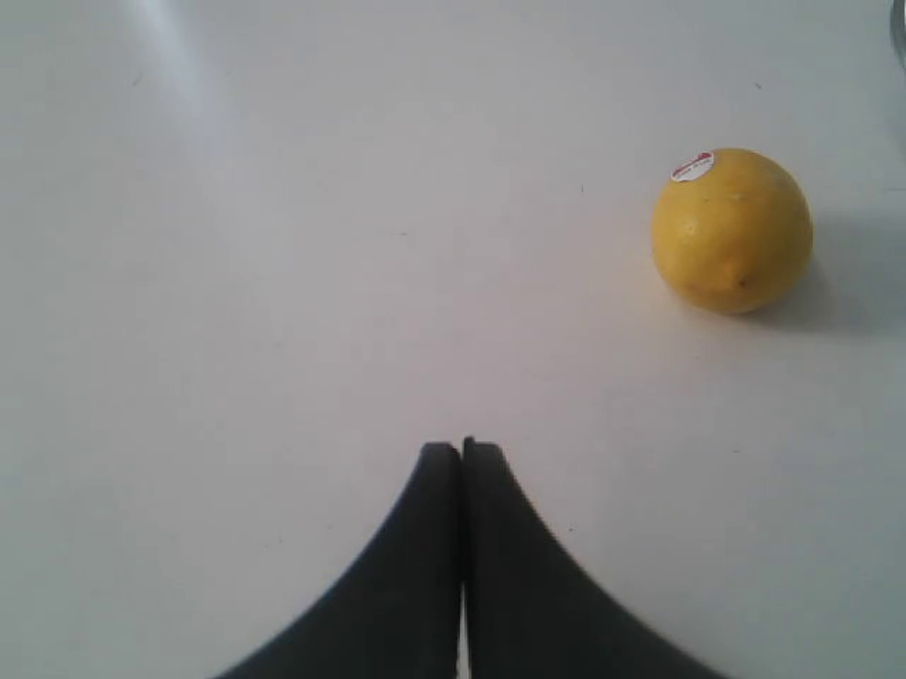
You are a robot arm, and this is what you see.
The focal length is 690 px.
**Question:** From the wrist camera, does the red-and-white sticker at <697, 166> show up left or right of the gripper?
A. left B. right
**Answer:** B

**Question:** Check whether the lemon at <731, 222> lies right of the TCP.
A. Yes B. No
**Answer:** A

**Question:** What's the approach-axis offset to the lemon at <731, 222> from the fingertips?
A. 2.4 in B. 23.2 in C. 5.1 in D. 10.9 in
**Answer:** C

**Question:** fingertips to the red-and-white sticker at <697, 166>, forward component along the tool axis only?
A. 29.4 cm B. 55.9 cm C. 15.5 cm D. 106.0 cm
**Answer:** C

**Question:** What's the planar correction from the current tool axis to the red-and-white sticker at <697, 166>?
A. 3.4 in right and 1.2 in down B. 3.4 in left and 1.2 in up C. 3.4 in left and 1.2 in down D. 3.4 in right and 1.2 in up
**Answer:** D

